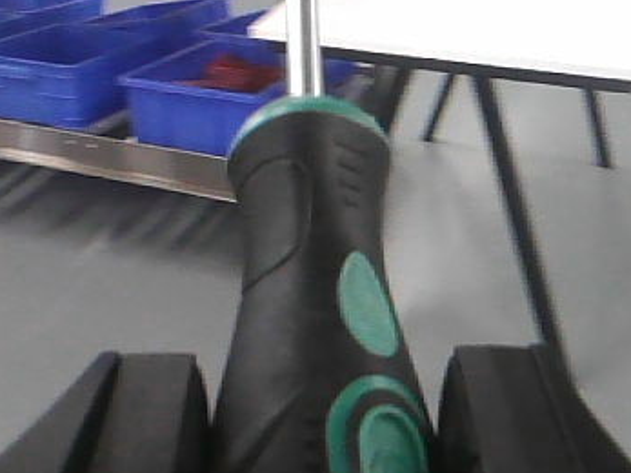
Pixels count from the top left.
What's the depth of the surface at (575, 275) in this frame? Give it in feet. Tell me briefly.
About 6.9 feet.
Determine the distance from the surface at (135, 217) to the surface at (211, 50). Give it in feet. Tell me briefly.
Roughly 1.6 feet in a straight line.
Depth to the surface at (48, 26), please. Give it in feet. Answer in a sentence.
That's 7.9 feet.
farther from camera: the surface at (150, 304) or the surface at (568, 168)? Answer in a sentence.
My answer is the surface at (568, 168).
